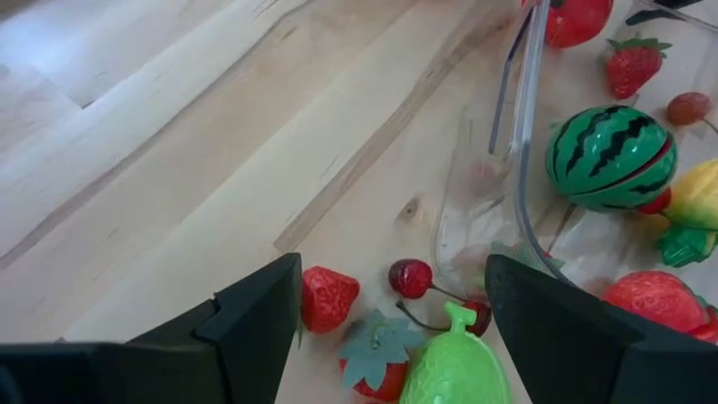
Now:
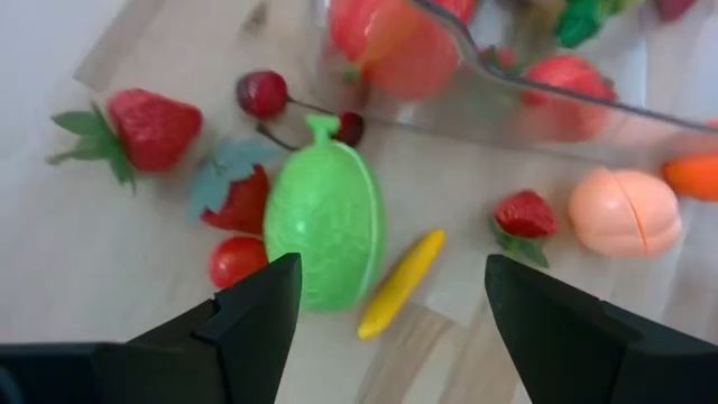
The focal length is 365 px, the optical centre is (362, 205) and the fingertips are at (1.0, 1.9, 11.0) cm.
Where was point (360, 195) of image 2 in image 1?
[494, 391]
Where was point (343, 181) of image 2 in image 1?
[476, 373]
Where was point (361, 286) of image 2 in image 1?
out of view
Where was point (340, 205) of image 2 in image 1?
[472, 396]
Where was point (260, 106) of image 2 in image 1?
[410, 290]
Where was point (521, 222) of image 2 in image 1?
out of view
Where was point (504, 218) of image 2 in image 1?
out of view
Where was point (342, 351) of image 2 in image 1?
out of view
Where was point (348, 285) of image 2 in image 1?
out of view
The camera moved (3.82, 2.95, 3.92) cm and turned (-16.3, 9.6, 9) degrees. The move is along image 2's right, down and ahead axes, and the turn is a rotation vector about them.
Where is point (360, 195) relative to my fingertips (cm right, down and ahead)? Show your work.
Match in image 1: (494, 391)
Lens distortion: small
With the camera's turn undone = (494, 391) rotated by (16.3, -9.6, -9) degrees = (436, 254)
Disparity in x = 436 − 360 = 76 px
Pixels from centre = 436 − 362 = 74 px
Depth = (focal length × move right − pixels from centre × move ahead) ÷ disparity = (365 × 3.82 − 74 × 3.92) ÷ 76 = (1394.3 − 290.08) ÷ 76 = 1104.22 ÷ 76 = 14.5 cm
Right of the camera = (x − centre x) × depth ÷ focal length = (360 − 362) × 14.5 ÷ 365 = -0.1 cm
Down from the camera = (y − centre y) × depth ÷ focal length = (195 − 205) × 14.5 ÷ 365 = -0.4 cm
Offset = (right, down, depth) − fingertips = (-0.1, -0.4, 14.5) − (1.0, 1.9, 11.0) = (-1.1, -2.3, 3.5) cm
Between the fingers? no
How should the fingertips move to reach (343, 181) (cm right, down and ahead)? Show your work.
Match in image 1: (476, 373)
Lens distortion: small
With the camera's turn undone = (476, 373) rotated by (16.3, -9.6, -9) degrees = (420, 243)
Disparity in x = 420 − 343 = 77 px
Pixels from centre = 420 − 362 = 58 px
Depth = (focal length × move right − pixels from centre × move ahead) ÷ disparity = (365 × 3.82 − 58 × 3.92) ÷ 77 = (1394.3 − 227.36) ÷ 77 = 1166.94 ÷ 77 = 15.2 cm
Right of the camera = (x − centre x) × depth ÷ focal length = (343 − 362) × 15.2 ÷ 365 = -0.8 cm
Down from the camera = (y − centre y) × depth ÷ focal length = (181 − 205) × 15.2 ÷ 365 = -1.0 cm
Offset = (right, down, depth) − fingertips = (-0.8, -1.0, 15.2) − (1.0, 1.9, 11.0) = (-1.8, -2.9, 4.2) cm
Between the fingers? no
